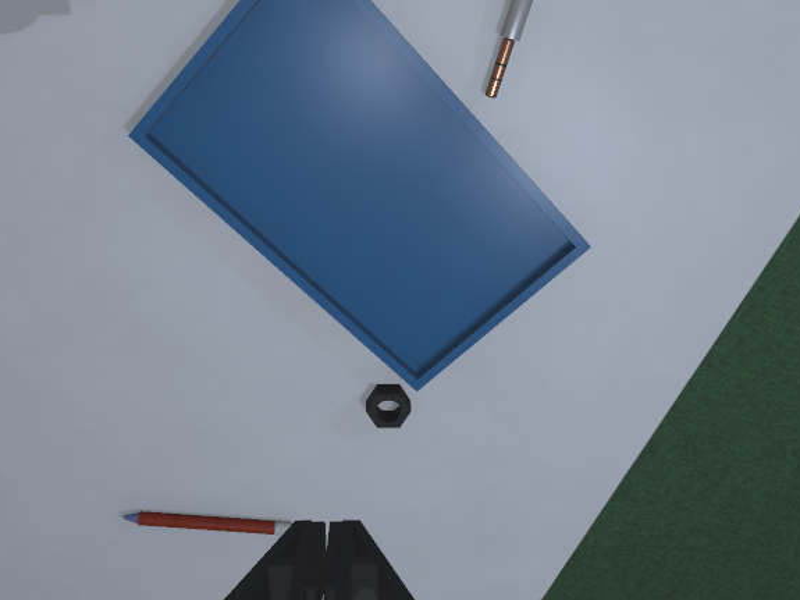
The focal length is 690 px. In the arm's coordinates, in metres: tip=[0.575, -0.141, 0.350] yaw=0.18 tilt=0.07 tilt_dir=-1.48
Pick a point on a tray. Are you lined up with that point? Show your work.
Tray: at (359, 178)
Going straight down, the gripper lands at: (364, 167)
Gap right in the picture ≈ -0.003 m
Gap up in the picture ≈ -0.007 m
Picture right, in the arm's axes = (cos(yaw), sin(yaw)) = (cos(0.18), sin(0.18)) = (0.984, 0.179)
Picture up, in the arm's axes = (-sin(yaw), cos(yaw)) = (-0.179, 0.984)
Move = gap right × picture right + gap up × picture up = -0.003 × (0.984, 0.179) + (-0.007) × (-0.179, 0.984) = (-0.002, -0.007) m
Target = tip + move = (0.575, -0.141) + (-0.002, -0.007) = (0.573, -0.148) m
Length of the move = √((-0.002)² + (-0.007)²) = 0.007 m
Lined up (within 0.02 m)? 0.007 < 0.02, so yes
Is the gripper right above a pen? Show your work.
Pen: at (208, 522)
Going straight down, the gripper lands at: (364, 167)
Gap right in the picture ≈ -0.116 m
Gap up in the picture ≈ -0.253 m
Picture right, in the arm's axes = (cos(yaw), sin(yaw)) = (cos(0.18), sin(0.18)) = (0.984, 0.179)
Picture up, in the arm's axes = (-sin(yaw), cos(yaw)) = (-0.179, 0.984)
Move = gap right × picture right + gap up × picture up = -0.116 × (0.984, 0.179) + (-0.253) × (-0.179, 0.984) = (-0.069, -0.270) m
Target = tip + move = (0.575, -0.141) + (-0.069, -0.270) = (0.506, -0.411) m
Length of the move = √((-0.069)² + (-0.270)²) = 0.279 m
Lined up (within 0.02 m)? 0.279 ≥ 0.02, so no
